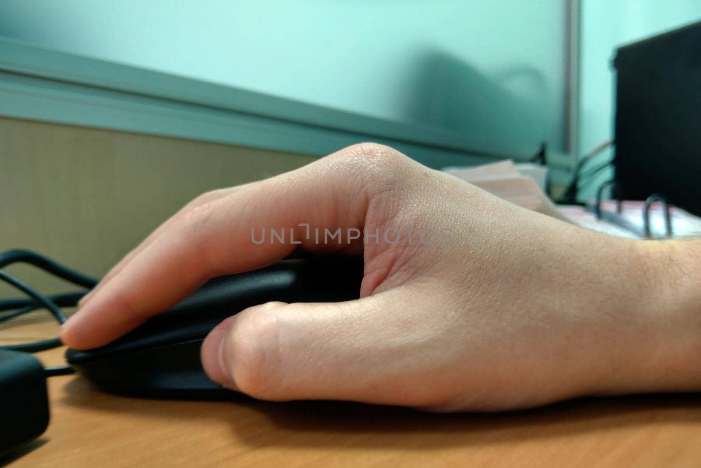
The z-distance from the camera to the black computer mouse at (196, 316) is 6.5 inches.
